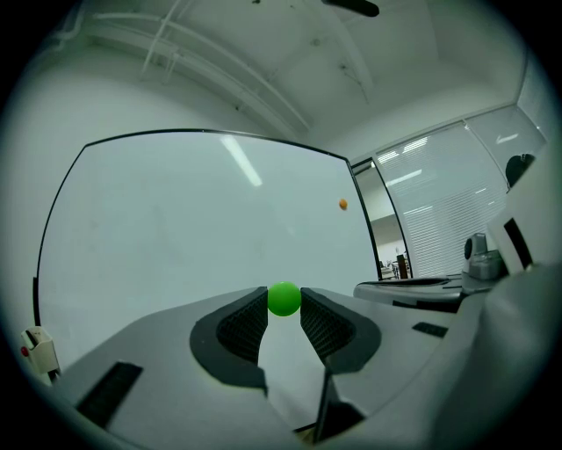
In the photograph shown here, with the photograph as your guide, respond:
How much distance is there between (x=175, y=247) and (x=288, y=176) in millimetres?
325

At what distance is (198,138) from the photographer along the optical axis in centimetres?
31.8

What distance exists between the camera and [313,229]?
326 millimetres

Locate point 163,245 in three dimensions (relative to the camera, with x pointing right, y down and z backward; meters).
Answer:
(-0.233, 0.043, -0.207)

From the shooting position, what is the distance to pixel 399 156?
1.052 meters

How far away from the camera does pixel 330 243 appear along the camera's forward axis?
32.7cm

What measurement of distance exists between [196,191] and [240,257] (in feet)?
0.592

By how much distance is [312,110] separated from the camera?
1752mm

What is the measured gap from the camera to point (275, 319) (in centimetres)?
22.5

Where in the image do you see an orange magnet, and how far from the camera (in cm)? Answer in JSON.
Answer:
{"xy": [342, 205], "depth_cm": 38.5}

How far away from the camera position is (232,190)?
0.967 feet

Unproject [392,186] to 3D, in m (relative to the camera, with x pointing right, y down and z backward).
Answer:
(1.092, -0.372, -1.083)

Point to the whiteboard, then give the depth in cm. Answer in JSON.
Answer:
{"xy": [176, 229], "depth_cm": 22.6}

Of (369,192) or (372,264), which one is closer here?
(372,264)

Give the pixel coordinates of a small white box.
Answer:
(35, 347)

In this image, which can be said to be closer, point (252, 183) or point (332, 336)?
point (332, 336)

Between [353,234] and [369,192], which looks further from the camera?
[369,192]

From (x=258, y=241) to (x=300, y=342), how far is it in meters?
0.232

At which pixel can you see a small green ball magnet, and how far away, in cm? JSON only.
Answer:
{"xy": [283, 300], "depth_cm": 10.7}

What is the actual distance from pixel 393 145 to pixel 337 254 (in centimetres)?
161.9

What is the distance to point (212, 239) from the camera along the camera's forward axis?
0.802ft
